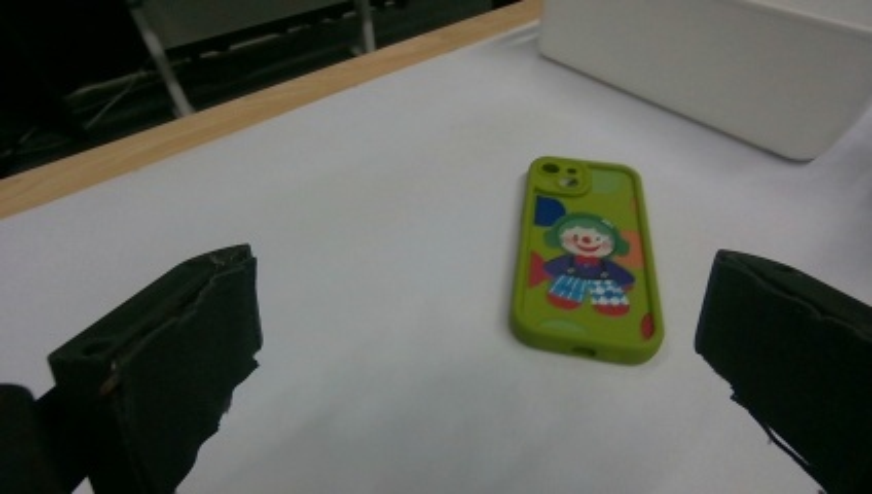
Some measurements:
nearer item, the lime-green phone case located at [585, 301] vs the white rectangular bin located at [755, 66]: lime-green phone case
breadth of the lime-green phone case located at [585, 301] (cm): 7.3
